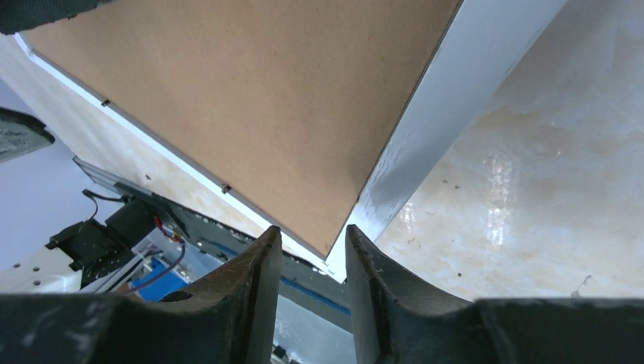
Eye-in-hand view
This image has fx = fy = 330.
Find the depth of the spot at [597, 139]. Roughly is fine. 4 inches
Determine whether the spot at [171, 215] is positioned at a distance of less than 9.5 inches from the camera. no
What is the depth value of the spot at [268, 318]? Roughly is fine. 4 inches
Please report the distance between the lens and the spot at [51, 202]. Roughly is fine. 28 inches
